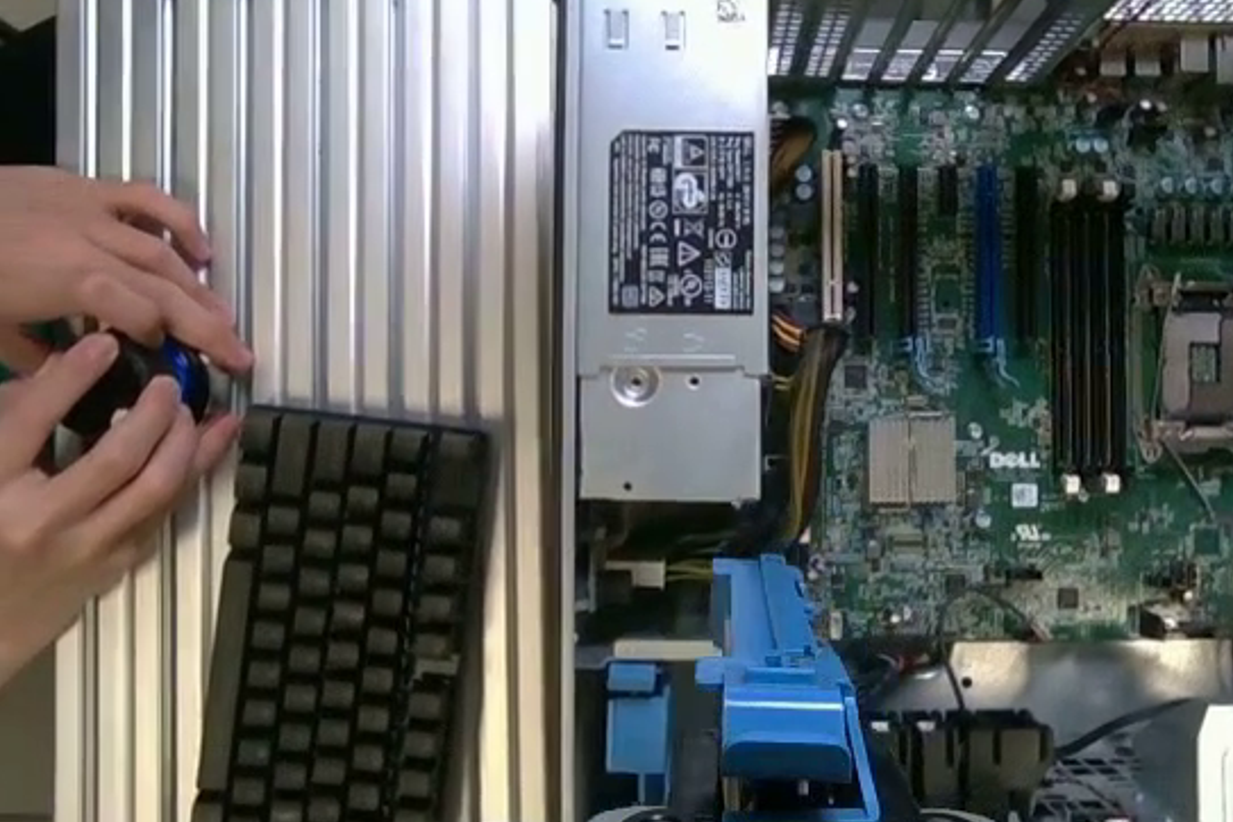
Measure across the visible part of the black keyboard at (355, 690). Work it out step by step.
Real size ≈ 12.2 cm
Opposite edges: (212, 672), (455, 704)
Size in pixels = √((455 − 212)² + (704 − 672)²) = 245 px
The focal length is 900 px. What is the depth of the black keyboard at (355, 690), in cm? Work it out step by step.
Depth = focal length × real size / size in pixels = 900 × 12.2 / 245 = 44.8 cm
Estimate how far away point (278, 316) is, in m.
0.480
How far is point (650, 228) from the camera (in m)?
0.312
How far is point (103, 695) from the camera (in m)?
0.475
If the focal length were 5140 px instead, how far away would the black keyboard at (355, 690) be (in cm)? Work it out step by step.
Depth = focal length × real size / size in pixels = 5140 × 12.2 / 245 = 256.0 cm
